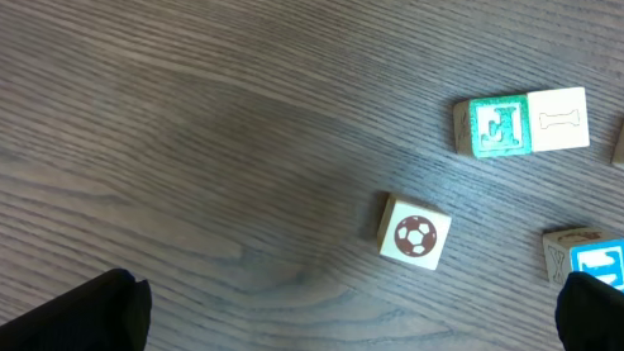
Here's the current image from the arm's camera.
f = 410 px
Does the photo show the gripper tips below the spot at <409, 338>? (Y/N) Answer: N
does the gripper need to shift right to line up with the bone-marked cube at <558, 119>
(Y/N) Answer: Y
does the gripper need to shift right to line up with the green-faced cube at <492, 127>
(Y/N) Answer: Y
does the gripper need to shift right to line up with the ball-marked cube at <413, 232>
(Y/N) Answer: Y
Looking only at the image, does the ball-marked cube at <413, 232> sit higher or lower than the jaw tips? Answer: higher
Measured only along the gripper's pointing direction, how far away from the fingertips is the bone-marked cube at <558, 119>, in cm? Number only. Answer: 12.3
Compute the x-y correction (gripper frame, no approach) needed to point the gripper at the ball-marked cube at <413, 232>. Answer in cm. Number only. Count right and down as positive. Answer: [3.9, 5.8]
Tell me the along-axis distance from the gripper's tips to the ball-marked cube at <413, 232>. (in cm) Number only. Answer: 10.0
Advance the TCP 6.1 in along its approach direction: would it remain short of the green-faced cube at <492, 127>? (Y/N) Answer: N
